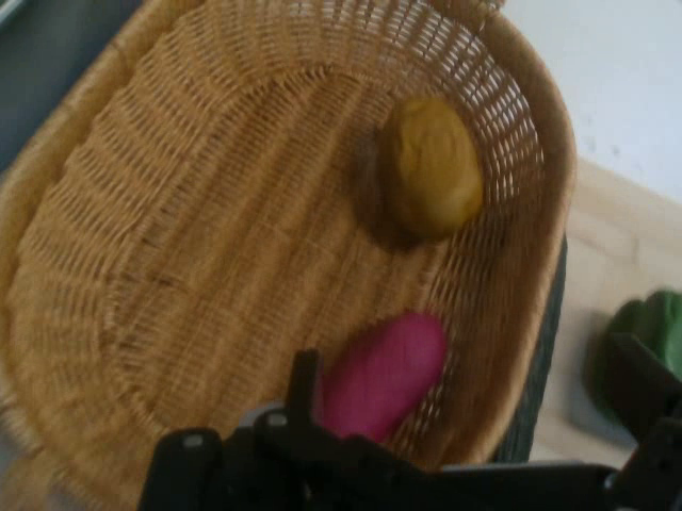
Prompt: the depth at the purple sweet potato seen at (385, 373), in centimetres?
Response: 31.9 cm

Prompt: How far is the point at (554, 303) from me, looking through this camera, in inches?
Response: 15.4 in

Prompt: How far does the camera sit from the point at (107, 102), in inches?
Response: 13.8 in

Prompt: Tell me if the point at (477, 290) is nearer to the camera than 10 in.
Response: no

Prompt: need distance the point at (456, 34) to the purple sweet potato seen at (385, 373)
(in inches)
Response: 9.4 in

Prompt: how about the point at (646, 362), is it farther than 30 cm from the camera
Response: no

